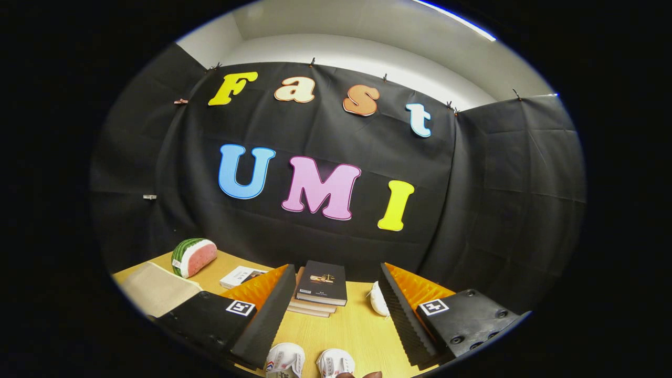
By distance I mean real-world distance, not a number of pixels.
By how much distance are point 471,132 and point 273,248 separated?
161.8 cm

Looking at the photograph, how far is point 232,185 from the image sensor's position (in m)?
0.803

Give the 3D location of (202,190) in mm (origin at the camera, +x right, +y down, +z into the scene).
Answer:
(-790, -35, 757)

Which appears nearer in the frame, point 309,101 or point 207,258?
point 207,258

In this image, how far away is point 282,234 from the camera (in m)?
0.846

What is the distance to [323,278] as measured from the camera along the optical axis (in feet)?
1.839

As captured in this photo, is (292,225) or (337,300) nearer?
(337,300)

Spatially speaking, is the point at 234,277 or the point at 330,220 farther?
the point at 330,220

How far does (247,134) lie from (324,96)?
0.514 m

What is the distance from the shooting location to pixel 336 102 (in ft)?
2.890

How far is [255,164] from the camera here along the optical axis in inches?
32.28

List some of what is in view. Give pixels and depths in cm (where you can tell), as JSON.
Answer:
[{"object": "thin booklet", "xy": [240, 275], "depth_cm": 52.6}, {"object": "watermelon-slice toy", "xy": [193, 256]}]

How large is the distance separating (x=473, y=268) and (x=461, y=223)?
1.193 ft

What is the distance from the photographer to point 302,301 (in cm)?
43.5

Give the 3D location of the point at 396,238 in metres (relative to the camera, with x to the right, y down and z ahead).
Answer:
(0.319, 0.281, 0.933)

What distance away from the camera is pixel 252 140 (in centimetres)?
81.2

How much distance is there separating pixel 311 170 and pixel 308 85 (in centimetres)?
64.2

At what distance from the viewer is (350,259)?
35.22 inches
